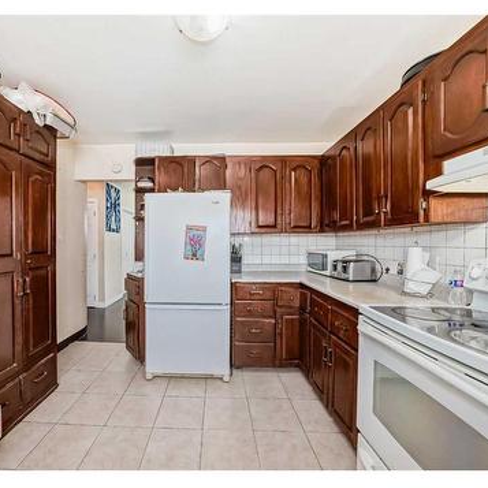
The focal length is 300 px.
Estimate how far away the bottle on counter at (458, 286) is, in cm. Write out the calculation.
Opposite edges: (458, 267), (458, 305)
Actual size ~ 19.5 cm
Size in pixels = 305 - 267 = 38 px
Distance = focal length * actual size / size in pixels = 300 * 19.5 / 38 = 153.9 cm
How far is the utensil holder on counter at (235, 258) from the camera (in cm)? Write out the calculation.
Opposite edges: (236, 243), (236, 273)
Actual size ~ 32.5 cm
Size in pixels = 273 - 243 = 30 px
Distance = focal length * actual size / size in pixels = 300 * 32.5 / 30 = 325.0 cm
